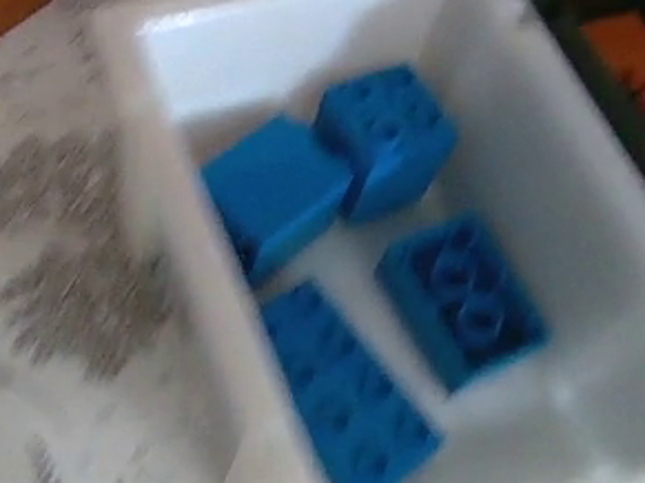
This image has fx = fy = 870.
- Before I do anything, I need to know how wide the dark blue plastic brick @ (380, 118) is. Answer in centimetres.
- 3.5 cm
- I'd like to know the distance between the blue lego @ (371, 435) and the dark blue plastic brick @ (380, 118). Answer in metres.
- 0.096 m
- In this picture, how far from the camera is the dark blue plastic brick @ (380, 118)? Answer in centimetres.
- 26.5 cm
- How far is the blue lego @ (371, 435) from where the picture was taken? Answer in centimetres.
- 24.5 cm
